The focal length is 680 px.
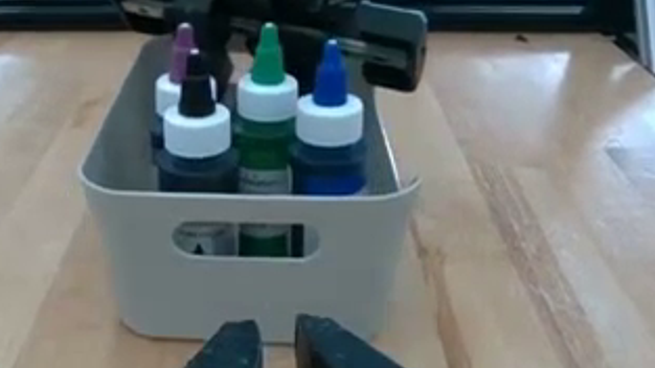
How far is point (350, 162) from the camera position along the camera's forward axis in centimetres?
28.7

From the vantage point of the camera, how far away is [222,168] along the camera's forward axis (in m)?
0.28

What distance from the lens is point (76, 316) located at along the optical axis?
1.017ft

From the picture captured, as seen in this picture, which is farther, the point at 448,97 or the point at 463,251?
the point at 448,97

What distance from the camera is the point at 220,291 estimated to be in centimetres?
28.6

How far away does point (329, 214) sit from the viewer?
10.50 inches

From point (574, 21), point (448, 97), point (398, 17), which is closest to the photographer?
point (398, 17)

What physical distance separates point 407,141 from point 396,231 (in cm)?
22.6

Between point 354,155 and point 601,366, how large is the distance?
140 millimetres

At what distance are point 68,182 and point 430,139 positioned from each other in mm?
251

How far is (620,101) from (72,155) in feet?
1.38

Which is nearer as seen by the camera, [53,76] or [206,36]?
[206,36]

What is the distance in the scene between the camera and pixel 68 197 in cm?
40.4

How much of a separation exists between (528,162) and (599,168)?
0.04 meters

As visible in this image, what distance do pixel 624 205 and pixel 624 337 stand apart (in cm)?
12.5

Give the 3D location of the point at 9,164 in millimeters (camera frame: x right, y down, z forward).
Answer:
(-217, -14, 437)

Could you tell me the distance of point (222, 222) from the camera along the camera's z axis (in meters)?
0.28

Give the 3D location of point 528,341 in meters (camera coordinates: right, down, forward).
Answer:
(0.089, 0.072, 0.321)

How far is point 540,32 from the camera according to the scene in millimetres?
727

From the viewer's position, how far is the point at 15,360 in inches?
11.09

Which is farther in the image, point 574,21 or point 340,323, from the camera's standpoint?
point 574,21

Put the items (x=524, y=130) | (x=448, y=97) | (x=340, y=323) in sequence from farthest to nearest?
(x=448, y=97)
(x=524, y=130)
(x=340, y=323)

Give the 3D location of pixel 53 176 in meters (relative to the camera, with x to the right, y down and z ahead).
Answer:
(-0.181, -0.005, 0.426)
